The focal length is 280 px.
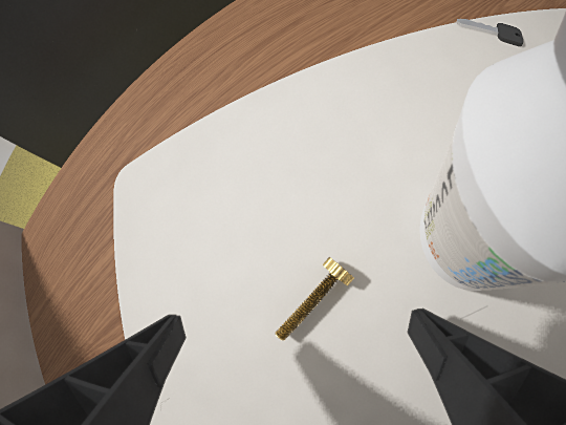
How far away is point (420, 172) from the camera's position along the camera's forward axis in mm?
123

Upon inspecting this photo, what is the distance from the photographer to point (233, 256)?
0.144 metres

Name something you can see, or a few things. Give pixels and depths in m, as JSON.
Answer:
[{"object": "key", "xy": [500, 30], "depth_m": 0.122}, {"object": "bolt", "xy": [314, 297], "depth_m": 0.115}, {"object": "bottle", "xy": [543, 156], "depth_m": 0.029}]

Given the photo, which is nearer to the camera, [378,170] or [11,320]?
[378,170]

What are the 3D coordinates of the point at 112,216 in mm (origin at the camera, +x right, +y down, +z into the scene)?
(-134, 3, 193)

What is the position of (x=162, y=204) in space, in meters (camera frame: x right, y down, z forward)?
(-0.079, -0.005, 0.173)

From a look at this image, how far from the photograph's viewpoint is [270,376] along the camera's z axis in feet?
0.391

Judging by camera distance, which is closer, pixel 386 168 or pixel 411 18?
pixel 386 168

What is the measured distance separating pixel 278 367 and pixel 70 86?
0.530 meters

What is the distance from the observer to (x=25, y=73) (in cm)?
28.3

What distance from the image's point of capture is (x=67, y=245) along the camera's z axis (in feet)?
0.691

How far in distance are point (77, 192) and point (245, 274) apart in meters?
0.212

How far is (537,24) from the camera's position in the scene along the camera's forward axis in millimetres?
115

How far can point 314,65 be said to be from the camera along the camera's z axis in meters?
0.164

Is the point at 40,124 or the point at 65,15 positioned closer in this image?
the point at 65,15

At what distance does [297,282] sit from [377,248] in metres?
0.041

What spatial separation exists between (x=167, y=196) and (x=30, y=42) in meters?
0.418

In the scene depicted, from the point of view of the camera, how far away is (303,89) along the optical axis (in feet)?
0.528
